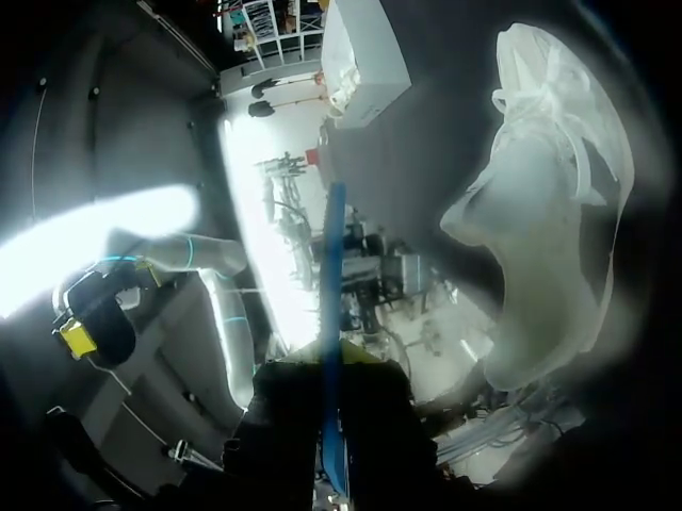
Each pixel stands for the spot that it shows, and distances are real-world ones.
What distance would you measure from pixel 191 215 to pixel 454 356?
461.4cm

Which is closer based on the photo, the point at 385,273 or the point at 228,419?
the point at 385,273

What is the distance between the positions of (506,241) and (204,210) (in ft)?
16.616

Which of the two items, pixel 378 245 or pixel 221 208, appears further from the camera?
pixel 221 208

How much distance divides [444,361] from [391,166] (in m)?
2.144

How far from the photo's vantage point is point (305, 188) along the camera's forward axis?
13.746ft

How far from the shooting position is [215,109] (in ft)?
12.033

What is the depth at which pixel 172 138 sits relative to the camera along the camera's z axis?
2909mm

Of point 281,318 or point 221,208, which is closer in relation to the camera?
point 221,208

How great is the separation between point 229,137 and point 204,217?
1.807m

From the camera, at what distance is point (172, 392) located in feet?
4.535

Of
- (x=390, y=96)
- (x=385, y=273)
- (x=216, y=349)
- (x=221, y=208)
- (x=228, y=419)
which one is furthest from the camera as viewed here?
(x=221, y=208)

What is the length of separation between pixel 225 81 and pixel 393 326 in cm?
615.6

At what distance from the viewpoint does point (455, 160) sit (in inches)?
10.97

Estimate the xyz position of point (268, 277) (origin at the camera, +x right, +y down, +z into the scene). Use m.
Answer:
(-1.481, 0.435, 4.905)

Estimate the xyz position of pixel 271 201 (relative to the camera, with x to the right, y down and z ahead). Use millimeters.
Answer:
(-464, -416, 1587)

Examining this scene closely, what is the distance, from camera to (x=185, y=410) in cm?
142.9

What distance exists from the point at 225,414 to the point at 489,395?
3.403 m

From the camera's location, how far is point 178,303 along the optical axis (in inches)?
89.41

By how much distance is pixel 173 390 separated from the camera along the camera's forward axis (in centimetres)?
141.1

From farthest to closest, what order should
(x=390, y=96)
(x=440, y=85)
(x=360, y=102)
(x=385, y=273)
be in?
(x=385, y=273) > (x=360, y=102) > (x=390, y=96) > (x=440, y=85)

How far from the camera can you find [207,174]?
413.5 cm

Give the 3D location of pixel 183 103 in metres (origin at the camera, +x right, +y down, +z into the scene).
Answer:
(-3.153, -3.244, 3.089)
